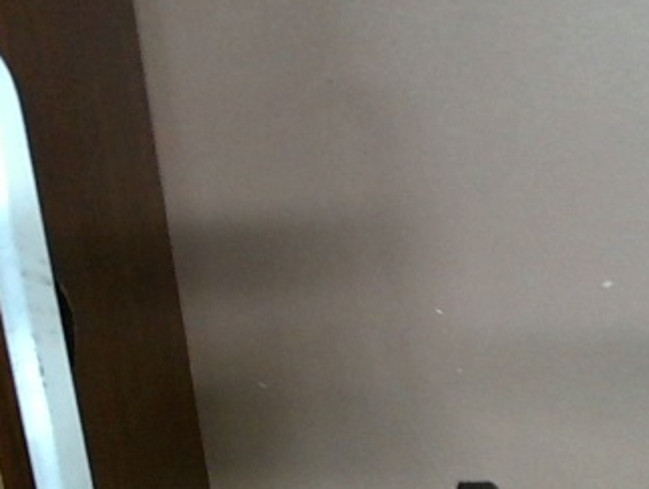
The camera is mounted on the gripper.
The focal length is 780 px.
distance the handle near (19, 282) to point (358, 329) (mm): 173
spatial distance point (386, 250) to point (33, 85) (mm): 146
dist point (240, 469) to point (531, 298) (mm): 142
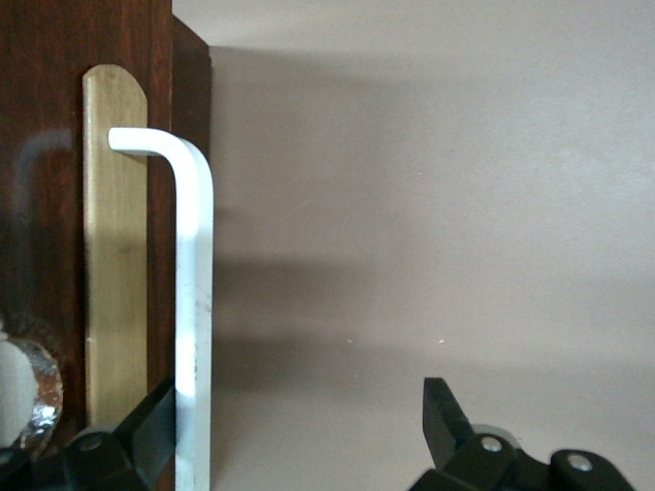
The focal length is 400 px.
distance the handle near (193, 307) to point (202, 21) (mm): 243
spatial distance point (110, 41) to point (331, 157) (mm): 152
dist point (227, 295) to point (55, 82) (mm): 188
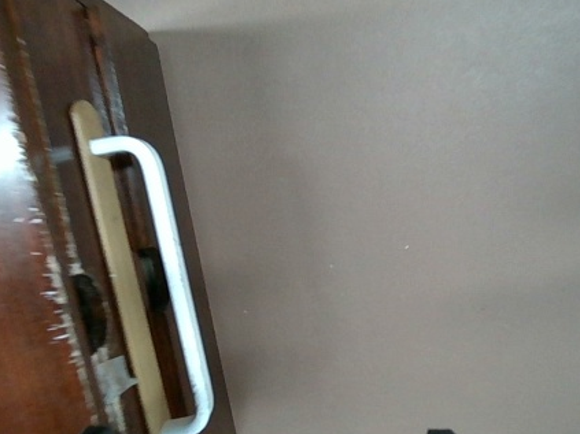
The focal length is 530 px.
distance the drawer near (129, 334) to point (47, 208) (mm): 80
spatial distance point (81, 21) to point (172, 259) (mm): 138
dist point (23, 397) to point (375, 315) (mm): 271
